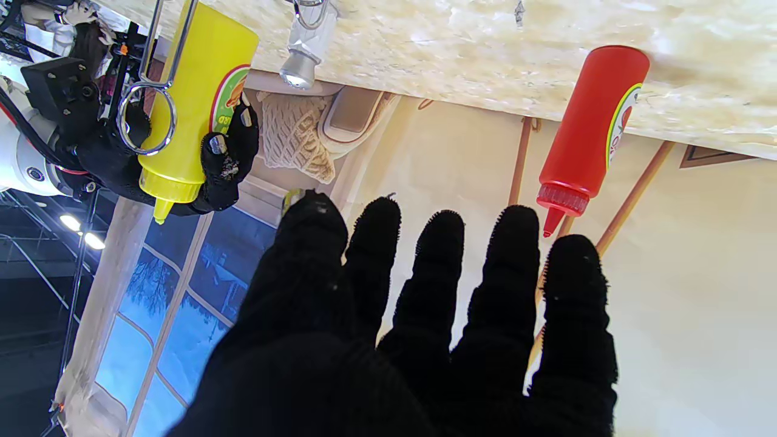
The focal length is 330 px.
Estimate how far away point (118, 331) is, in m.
0.788
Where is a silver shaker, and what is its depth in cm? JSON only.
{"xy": [306, 46], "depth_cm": 33.9}
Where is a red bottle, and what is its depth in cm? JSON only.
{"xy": [586, 133], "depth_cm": 26.3}
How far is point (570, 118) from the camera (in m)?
0.274
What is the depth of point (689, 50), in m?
0.227
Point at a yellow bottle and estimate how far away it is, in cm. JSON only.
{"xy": [193, 102], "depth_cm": 21.8}
